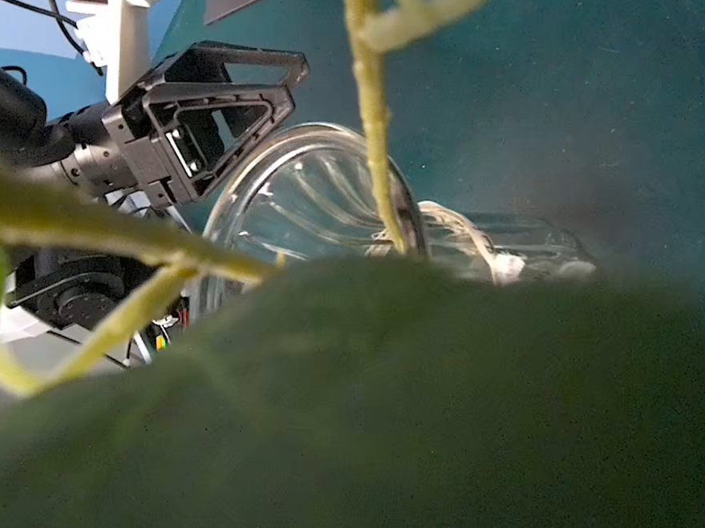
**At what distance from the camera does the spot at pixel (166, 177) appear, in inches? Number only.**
12

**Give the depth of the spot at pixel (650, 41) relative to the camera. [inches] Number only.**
12

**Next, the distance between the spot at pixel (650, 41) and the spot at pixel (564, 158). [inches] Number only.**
3

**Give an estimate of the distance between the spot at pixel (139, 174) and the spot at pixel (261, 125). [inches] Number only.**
3

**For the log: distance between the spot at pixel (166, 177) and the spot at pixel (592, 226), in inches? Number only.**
10

